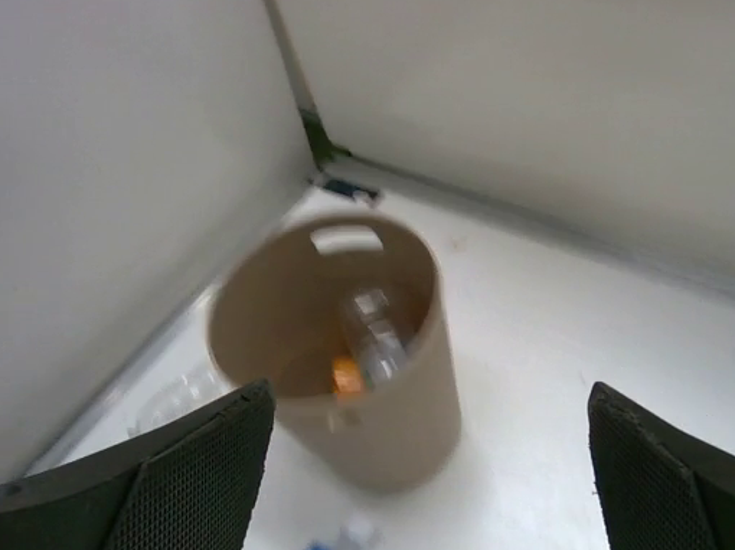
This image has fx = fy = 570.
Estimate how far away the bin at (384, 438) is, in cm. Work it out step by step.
Physical span ≈ 17.7 cm
Edges: (285, 428), (433, 259)
Span in the image = √((433 − 285)² + (428 − 259)²) = 225 px
Distance from the camera = focal length × physical span / span in the image = 570 × 17.7 / 225 = 44.8 cm
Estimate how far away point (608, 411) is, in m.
0.13
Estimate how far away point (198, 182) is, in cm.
77.9
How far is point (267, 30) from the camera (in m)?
0.78
